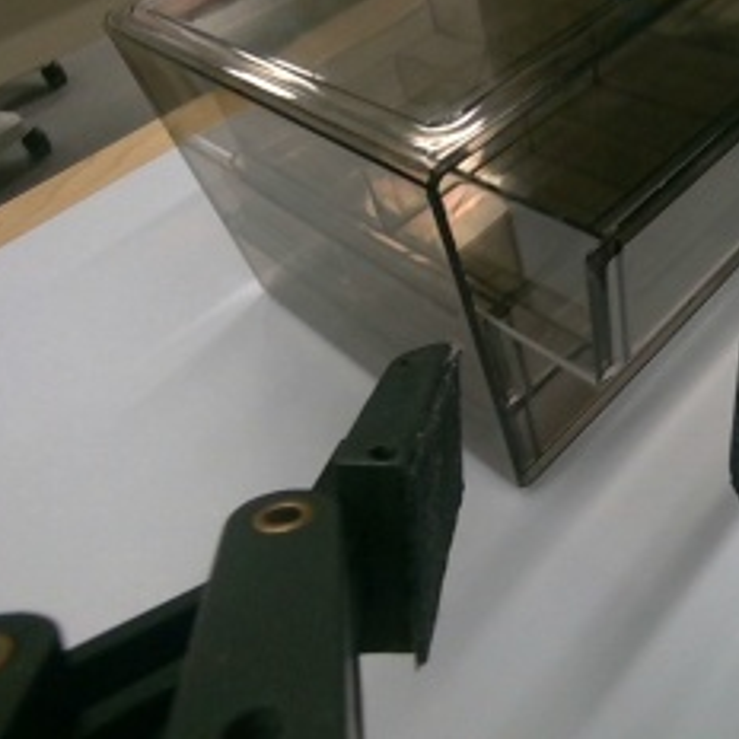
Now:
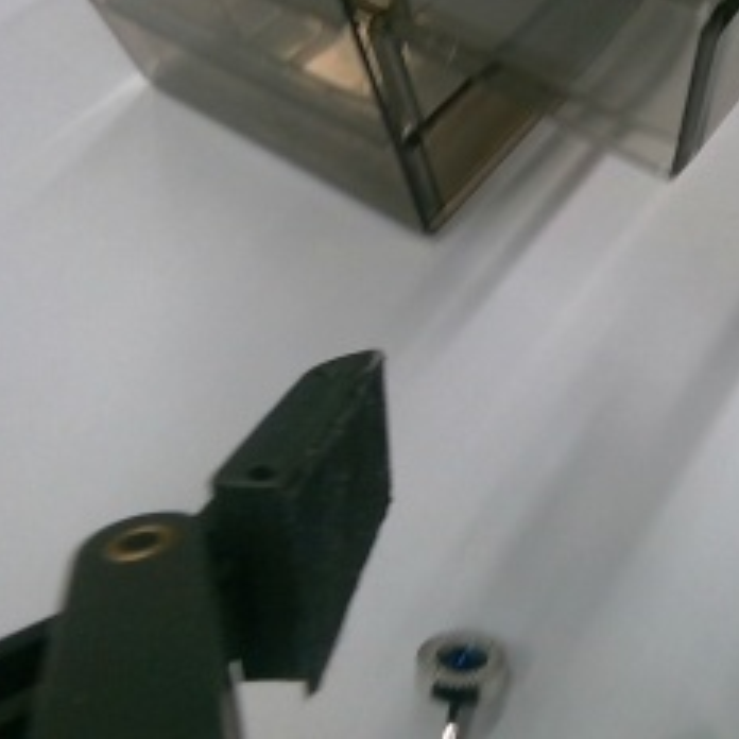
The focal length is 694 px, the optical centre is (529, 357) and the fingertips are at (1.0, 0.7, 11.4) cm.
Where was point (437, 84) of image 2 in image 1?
[543, 363]
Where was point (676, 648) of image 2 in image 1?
out of view
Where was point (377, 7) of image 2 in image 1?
[503, 289]
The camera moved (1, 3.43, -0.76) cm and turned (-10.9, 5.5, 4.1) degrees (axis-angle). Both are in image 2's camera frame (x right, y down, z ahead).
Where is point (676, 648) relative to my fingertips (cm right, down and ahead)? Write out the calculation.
Same point in image 1: out of view, so can't triangulate
Depth ≈ 14.7 cm
Right of the camera = (x - centre x) × depth / focal length = (676 - 529) × 14.7 / 694 = 3.1 cm
Down from the camera = (y - centre y) × depth / focal length = (648 - 357) × 14.7 / 694 = 6.2 cm
From the fingertips = (right, down, depth) - fingertips = (3.1, 6.2, 14.7) - (1.0, 0.7, 11.4) = (2.1, 5.5, 3.3) cm
Between the fingers? no
